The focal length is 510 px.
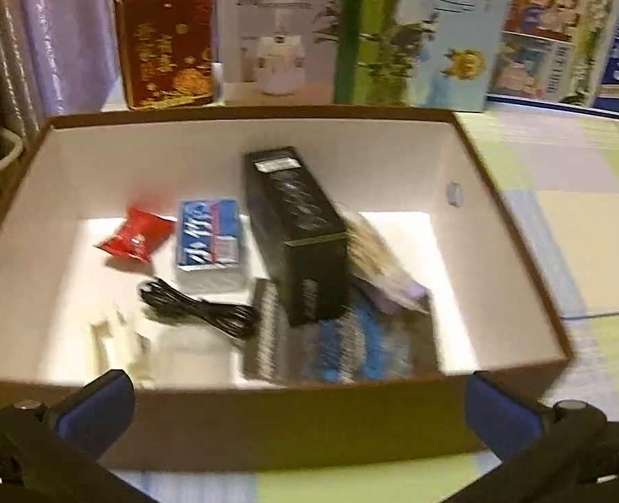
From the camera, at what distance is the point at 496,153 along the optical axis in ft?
1.90

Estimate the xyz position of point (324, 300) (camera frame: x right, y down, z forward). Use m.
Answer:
(0.011, 0.034, 0.358)

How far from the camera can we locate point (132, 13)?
49.1 centimetres

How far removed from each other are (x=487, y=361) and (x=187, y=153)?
0.29 metres

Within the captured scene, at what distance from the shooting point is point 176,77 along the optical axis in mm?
568

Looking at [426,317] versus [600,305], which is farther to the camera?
[600,305]

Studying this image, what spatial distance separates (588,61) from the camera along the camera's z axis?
24.15 inches

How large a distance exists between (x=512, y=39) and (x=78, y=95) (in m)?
1.39

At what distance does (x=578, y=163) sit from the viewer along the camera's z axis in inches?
22.87

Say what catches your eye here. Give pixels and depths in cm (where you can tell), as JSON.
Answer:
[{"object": "blue pack", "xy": [210, 234], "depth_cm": 41.1}, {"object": "black carton", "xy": [299, 227], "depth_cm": 33.0}, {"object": "clear bag", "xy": [381, 262]}, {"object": "black cable", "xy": [197, 306]}, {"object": "red packet", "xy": [132, 234], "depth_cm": 41.1}]

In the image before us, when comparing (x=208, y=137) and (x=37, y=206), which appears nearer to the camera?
(x=37, y=206)

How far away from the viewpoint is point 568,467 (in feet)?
0.24

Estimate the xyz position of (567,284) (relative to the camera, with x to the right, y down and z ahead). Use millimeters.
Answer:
(245, 31, 439)

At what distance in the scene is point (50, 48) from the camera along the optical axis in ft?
4.44

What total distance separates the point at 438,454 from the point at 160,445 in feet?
0.59

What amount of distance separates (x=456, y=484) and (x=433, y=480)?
1.6cm

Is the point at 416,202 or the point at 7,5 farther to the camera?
the point at 7,5

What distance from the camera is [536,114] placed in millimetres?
656
